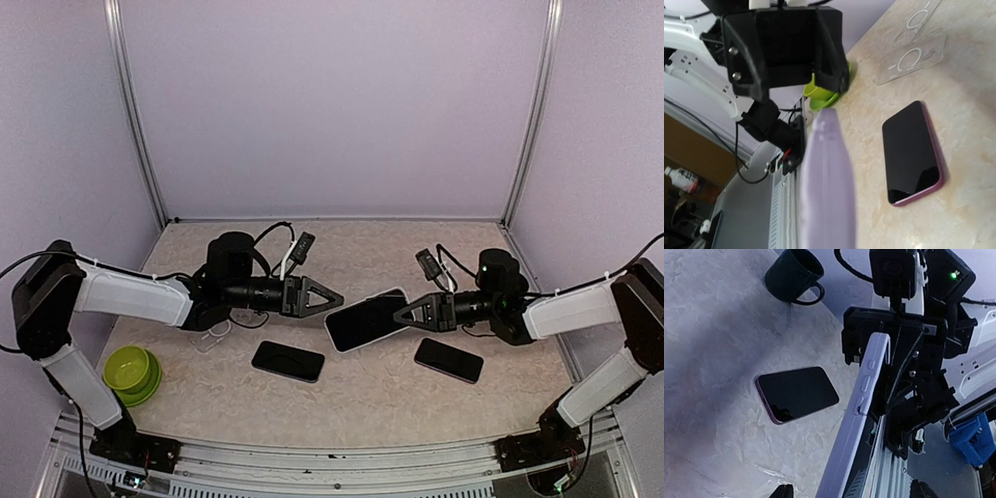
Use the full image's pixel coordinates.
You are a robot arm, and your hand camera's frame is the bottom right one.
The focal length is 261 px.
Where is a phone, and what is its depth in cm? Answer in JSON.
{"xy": [798, 394], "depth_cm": 37.2}
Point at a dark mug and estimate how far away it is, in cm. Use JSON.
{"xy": [793, 273], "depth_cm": 43.9}
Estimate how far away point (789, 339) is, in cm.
43.7
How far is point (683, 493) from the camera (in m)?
0.184
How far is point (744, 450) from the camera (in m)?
0.263
